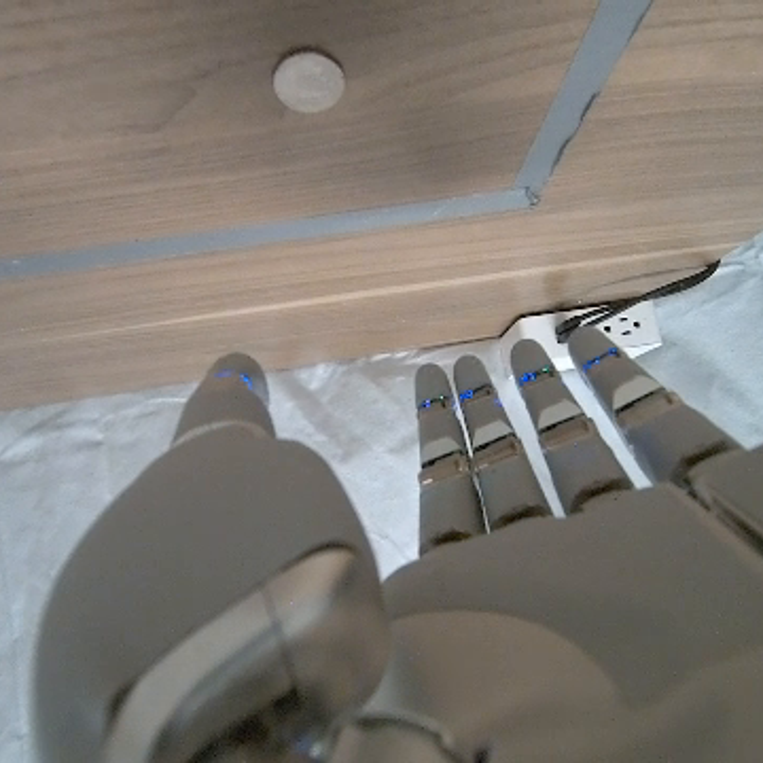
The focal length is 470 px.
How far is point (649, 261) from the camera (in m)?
0.378
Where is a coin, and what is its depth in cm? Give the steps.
Position in the image: (308, 79)
Endpoints: (274, 82), (344, 82)
Apparent size = 344 − 274 = 70 px
Actual size ≈ 2.3 cm
Distance from the camera = focal length × actual size / apparent size = 470 × 2.3 / 70 = 15.4 cm
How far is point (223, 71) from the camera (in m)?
0.151
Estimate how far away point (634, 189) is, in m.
0.263
